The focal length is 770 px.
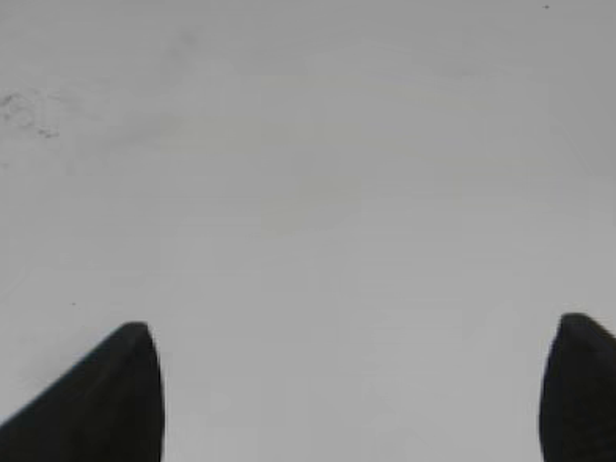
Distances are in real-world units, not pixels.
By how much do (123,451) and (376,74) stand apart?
401 millimetres

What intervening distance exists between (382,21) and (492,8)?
2.96 inches

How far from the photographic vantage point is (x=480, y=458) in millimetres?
334

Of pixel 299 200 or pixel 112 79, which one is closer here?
pixel 299 200

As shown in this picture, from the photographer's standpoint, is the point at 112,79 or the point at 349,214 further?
the point at 112,79

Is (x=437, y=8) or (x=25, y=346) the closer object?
(x=25, y=346)

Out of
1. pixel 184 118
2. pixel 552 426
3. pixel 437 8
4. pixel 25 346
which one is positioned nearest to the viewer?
pixel 552 426

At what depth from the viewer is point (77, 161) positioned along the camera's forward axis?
17.56 inches

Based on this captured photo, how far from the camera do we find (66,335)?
0.381 metres

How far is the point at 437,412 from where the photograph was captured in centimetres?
34.7

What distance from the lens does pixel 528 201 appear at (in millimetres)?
414

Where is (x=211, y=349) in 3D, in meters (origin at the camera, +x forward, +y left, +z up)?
(0.372, 0.046, -0.056)

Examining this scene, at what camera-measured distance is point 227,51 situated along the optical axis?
19.49 inches

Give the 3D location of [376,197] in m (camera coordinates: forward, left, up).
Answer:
(0.421, -0.038, 0.019)

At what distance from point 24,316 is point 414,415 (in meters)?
0.194

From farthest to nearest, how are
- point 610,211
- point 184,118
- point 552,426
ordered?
1. point 184,118
2. point 610,211
3. point 552,426

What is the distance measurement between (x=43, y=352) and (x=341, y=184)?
0.173 metres

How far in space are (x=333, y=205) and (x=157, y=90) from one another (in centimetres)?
13.9

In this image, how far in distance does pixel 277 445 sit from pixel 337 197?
14.1 cm

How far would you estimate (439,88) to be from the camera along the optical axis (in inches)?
18.39

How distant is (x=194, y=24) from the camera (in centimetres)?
51.1

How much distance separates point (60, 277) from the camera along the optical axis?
40.0 centimetres

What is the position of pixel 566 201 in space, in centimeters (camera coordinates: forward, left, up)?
(41.3, -14.1, 1.6)
